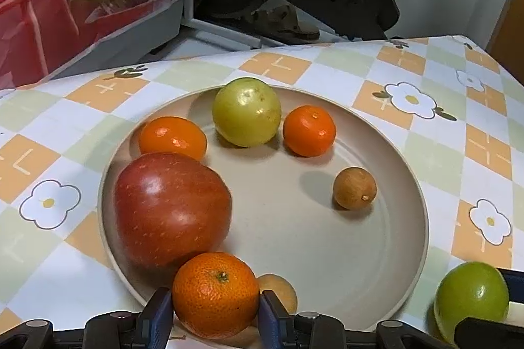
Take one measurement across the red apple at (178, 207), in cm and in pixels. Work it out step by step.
True span ≈ 5.4 cm
Edge pixels: (115, 215), (230, 202)
Span in the image = sqrt((230 - 115)^2 + (215 - 202)^2) = 116 px
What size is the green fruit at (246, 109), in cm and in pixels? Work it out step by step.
True span ≈ 4.7 cm
Edge pixels: (246, 77), (246, 146)
Span in the image = 146 - 77 = 69 px
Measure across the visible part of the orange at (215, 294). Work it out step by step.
True span ≈ 3.5 cm
Edge pixels: (215, 252), (215, 338)
Span in the image = 338 - 252 = 86 px
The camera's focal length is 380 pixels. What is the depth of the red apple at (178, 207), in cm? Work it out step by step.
Distance from the camera = focal length * true span / span in the image = 380 * 5.4 / 116 = 17.7 cm
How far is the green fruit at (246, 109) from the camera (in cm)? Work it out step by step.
Distance from the camera = focal length * true span / span in the image = 380 * 4.7 / 69 = 25.9 cm
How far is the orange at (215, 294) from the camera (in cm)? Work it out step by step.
Distance from the camera = focal length * true span / span in the image = 380 * 3.5 / 86 = 15.5 cm
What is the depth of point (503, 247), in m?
0.22
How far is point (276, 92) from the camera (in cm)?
27.3
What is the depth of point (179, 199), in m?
0.17
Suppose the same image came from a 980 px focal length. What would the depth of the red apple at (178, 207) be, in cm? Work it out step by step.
Distance from the camera = focal length * true span / span in the image = 980 * 5.4 / 116 = 45.6 cm
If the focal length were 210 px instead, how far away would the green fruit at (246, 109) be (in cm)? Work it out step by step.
Distance from the camera = focal length * true span / span in the image = 210 * 4.7 / 69 = 14.3 cm
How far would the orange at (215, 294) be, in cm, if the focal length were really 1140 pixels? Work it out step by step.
Distance from the camera = focal length * true span / span in the image = 1140 * 3.5 / 86 = 46.4 cm
